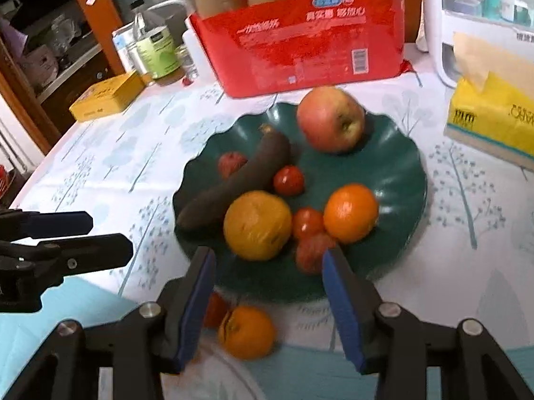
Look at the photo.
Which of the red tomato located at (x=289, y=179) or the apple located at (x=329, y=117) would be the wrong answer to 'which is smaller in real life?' the apple
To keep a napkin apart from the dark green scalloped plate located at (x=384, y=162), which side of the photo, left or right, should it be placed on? left
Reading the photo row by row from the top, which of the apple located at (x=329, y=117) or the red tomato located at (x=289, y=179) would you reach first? the apple
